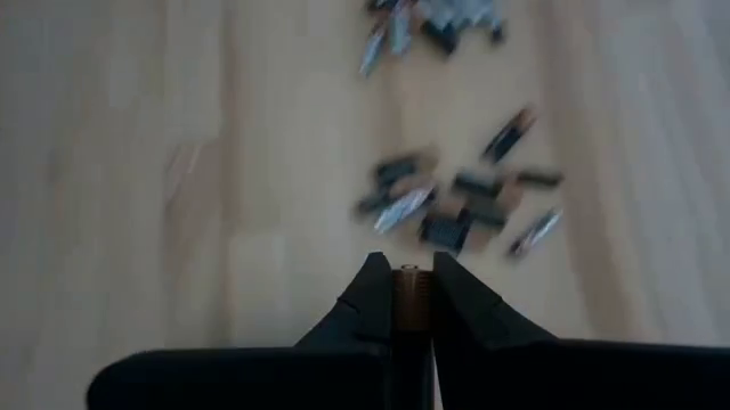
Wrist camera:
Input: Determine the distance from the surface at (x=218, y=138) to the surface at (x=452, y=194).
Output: 7.3 inches
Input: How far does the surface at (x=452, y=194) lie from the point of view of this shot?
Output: 10.7 inches
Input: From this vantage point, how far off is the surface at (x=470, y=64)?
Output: 11.5 inches
